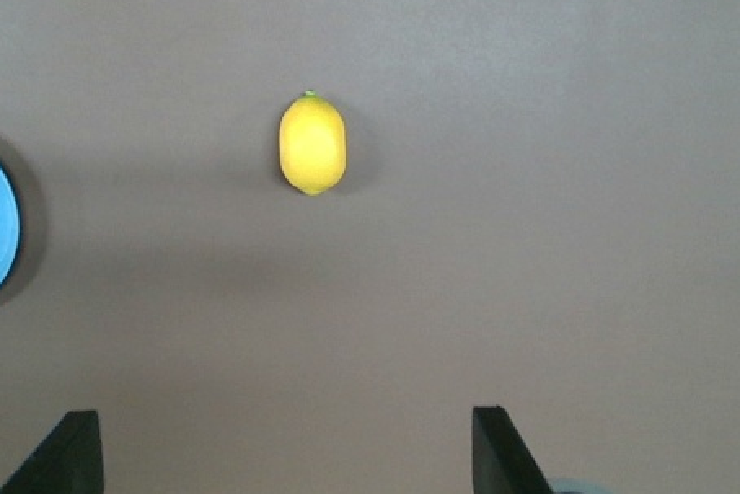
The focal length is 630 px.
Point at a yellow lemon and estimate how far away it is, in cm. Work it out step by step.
Location: (313, 158)
Opposite edges: (312, 92), (312, 194)
Size in the image = 194 - 92 = 102 px
Physical size ≈ 9.1 cm
Depth = focal length * physical size / size in the image = 630 * 9.1 / 102 = 56.2 cm
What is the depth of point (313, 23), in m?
0.587
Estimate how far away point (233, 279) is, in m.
0.625
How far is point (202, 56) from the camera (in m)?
0.594
